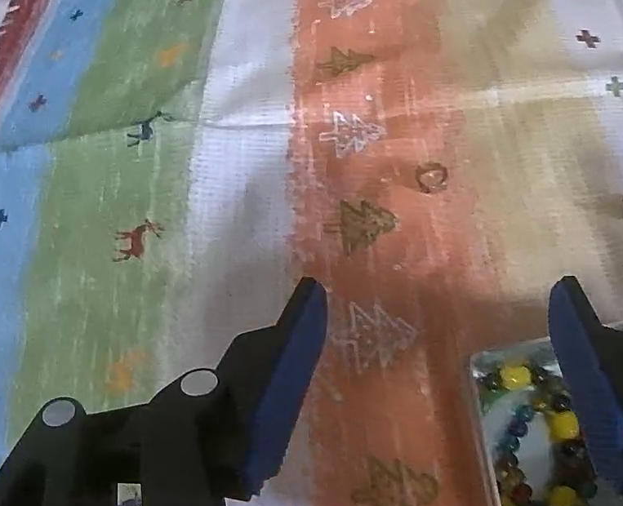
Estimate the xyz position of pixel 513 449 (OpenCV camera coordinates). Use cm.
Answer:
(9.2, 10.0, 21.9)

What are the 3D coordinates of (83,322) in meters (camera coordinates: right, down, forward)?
(-0.139, 0.046, 0.281)

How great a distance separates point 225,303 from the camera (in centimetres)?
27.3

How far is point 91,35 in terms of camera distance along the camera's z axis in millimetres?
401

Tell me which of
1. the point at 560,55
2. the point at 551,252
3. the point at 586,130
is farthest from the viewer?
the point at 560,55

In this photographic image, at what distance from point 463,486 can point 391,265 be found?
0.406ft

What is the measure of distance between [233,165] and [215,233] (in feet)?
0.155

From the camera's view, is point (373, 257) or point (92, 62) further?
point (92, 62)

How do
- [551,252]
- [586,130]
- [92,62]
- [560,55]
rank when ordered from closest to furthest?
[551,252] → [586,130] → [560,55] → [92,62]

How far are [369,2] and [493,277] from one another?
0.245 meters

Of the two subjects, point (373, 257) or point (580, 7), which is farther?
point (580, 7)

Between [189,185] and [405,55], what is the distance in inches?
6.99

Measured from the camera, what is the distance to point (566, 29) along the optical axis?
1.060ft

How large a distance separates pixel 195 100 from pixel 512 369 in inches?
10.51

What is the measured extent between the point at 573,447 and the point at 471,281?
4.18 inches

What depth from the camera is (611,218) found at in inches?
10.26

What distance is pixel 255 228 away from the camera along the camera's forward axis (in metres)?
0.292

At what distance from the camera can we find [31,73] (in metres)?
0.394

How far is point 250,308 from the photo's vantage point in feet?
0.884

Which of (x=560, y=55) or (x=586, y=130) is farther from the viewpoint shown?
(x=560, y=55)

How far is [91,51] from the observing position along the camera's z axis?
1.277 feet

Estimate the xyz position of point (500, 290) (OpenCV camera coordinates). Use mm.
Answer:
(100, 22, 258)

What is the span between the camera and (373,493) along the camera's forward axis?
0.719 feet
